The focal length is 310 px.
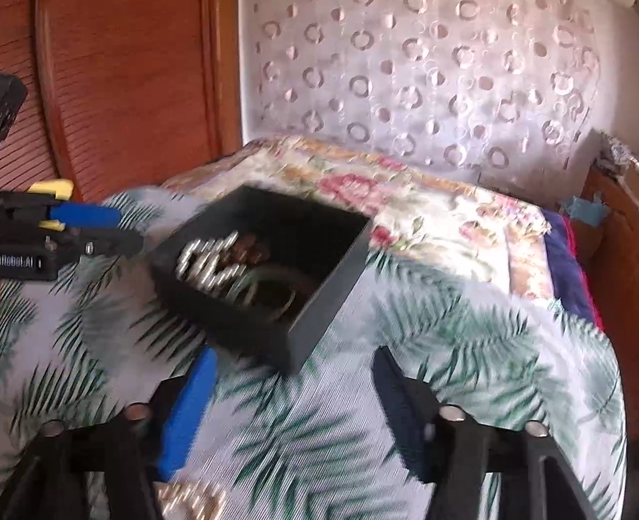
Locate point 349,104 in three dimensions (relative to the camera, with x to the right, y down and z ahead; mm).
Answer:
(216, -1025, 1843)

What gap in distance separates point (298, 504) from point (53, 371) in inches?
8.30

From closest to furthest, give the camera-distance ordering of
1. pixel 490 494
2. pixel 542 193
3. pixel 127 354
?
1. pixel 490 494
2. pixel 127 354
3. pixel 542 193

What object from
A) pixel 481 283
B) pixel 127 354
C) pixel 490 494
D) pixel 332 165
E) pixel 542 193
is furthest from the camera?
pixel 542 193

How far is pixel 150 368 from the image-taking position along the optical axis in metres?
0.183

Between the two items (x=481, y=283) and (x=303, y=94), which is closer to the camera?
(x=481, y=283)

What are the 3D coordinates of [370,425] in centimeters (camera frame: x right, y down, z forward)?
(3.2, 9.8, 16.4)

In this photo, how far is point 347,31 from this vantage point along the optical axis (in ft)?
5.040

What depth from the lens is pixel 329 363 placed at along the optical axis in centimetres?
19.9

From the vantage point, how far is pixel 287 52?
1.749 m

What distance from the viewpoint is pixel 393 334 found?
0.219 metres

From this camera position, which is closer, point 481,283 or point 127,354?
point 127,354

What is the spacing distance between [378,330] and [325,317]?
47 mm

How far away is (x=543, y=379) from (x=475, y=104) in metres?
1.863

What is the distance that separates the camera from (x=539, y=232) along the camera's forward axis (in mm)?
943

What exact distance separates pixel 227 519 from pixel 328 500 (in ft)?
0.181

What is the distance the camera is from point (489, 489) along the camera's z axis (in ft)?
0.405

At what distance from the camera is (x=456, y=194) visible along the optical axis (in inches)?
43.86

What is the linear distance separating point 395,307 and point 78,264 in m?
0.333

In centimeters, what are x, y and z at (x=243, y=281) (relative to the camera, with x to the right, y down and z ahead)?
(-6.1, 1.7, 23.9)

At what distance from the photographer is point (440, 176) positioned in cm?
188.0

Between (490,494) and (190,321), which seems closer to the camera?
(490,494)

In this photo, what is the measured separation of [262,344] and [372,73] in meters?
1.964
